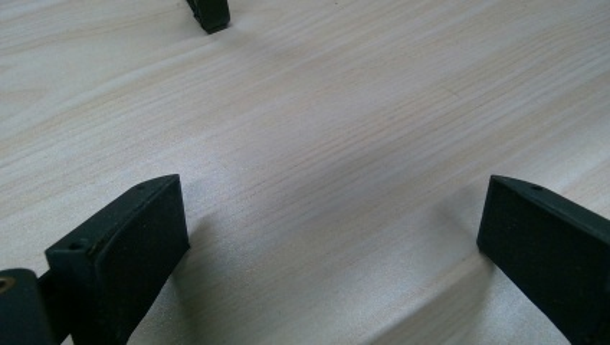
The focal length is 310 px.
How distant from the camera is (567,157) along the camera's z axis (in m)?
0.114

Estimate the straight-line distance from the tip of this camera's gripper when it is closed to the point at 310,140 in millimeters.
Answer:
21

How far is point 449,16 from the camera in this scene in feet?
0.480

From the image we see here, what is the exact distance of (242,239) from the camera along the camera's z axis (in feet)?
0.333

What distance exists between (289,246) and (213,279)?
26 millimetres

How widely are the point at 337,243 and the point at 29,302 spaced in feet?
0.245

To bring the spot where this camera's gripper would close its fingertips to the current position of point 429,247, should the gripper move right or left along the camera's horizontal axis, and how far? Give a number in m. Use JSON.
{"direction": "right", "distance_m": 0.030}

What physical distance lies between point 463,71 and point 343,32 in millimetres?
55

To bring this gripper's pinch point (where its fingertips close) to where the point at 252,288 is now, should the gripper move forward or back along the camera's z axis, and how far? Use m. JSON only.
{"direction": "back", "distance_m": 0.018}

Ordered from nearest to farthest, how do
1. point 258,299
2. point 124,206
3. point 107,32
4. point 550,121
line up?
point 124,206 < point 258,299 < point 550,121 < point 107,32

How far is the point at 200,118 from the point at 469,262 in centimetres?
10.7

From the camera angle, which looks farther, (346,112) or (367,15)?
(367,15)

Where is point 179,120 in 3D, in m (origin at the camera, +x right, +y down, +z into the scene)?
(-0.049, -0.021, 0.121)

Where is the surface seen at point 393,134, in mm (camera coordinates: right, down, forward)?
(33, -15, 118)

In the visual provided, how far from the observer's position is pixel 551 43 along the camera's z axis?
139 millimetres

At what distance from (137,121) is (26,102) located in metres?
0.048

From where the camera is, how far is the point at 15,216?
0.343ft

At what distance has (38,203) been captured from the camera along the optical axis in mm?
106

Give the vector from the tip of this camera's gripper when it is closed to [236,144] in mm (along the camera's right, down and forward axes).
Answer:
(-35, -18, 3)

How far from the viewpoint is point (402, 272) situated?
97 millimetres

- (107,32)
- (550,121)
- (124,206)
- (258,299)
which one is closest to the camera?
(124,206)

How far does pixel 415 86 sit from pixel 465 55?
0.031 m

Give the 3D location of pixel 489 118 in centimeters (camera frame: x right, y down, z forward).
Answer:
(7.2, -2.1, 12.1)

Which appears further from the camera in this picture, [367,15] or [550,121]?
[367,15]

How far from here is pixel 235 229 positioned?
10.3cm

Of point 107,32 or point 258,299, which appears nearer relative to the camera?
point 258,299

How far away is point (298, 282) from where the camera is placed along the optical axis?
96 mm
